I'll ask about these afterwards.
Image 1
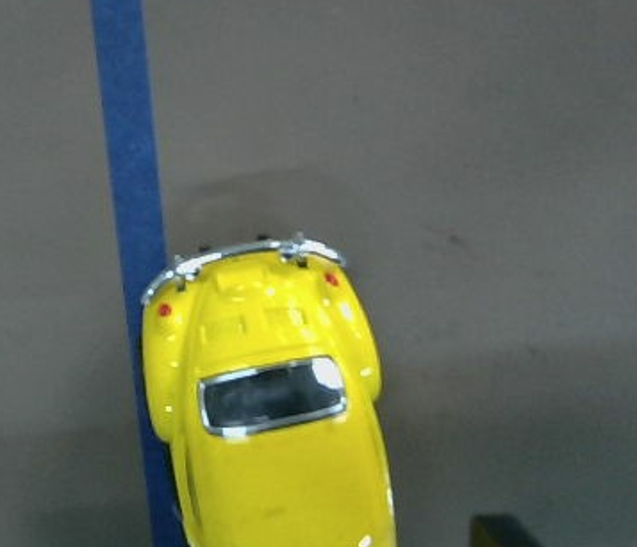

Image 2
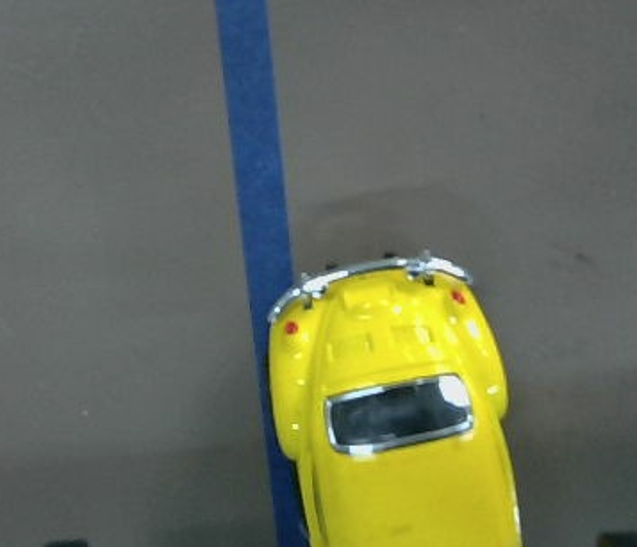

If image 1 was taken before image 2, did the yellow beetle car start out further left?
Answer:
Yes
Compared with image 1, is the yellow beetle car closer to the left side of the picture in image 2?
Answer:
No
